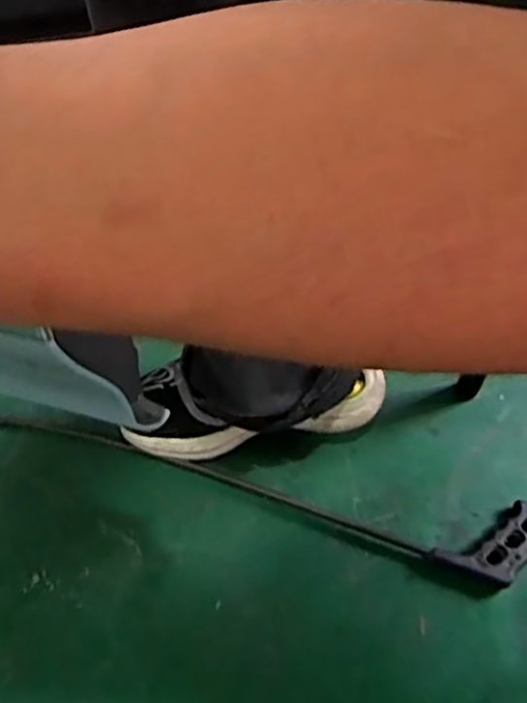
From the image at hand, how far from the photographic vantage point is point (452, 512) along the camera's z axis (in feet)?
2.35

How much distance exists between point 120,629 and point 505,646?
0.36m

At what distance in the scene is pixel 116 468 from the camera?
0.72m

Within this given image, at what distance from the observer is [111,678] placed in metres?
0.58

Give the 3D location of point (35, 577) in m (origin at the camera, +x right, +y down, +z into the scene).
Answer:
(-0.218, 0.215, 0.634)

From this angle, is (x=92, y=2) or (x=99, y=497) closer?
(x=92, y=2)

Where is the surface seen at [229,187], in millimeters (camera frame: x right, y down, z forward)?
(-7, -35, 143)

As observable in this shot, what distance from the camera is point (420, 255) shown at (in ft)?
0.48

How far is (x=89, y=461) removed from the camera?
2.358 feet

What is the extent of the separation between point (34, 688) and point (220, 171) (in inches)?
22.38

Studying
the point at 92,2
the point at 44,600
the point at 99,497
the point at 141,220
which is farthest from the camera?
the point at 99,497

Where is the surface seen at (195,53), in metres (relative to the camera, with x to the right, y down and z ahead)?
(-0.015, -0.066, 0.146)

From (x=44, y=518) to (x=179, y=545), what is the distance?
140 millimetres

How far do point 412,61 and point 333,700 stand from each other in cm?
60.6

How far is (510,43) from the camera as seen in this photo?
0.516ft

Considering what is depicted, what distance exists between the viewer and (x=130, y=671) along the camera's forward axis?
587 millimetres

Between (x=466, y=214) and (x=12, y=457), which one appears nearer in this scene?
(x=466, y=214)

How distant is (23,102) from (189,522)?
59.3 centimetres

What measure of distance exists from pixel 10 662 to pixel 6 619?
0.04 meters

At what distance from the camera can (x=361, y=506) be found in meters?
0.71

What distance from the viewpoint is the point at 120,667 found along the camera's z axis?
588 mm

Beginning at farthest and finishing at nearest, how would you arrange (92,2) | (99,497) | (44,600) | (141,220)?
(99,497)
(44,600)
(92,2)
(141,220)

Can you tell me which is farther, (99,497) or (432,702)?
(99,497)
